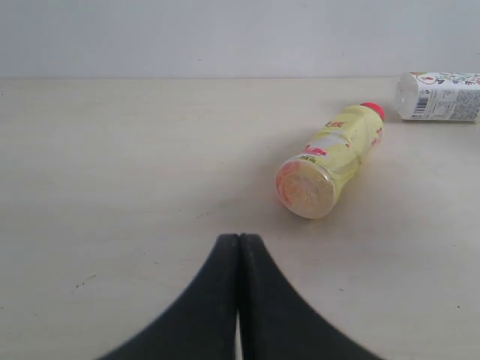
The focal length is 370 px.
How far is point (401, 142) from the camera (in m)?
0.497
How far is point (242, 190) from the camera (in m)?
0.408
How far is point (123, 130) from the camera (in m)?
0.508
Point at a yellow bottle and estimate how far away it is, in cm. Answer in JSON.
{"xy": [312, 178], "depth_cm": 32.5}
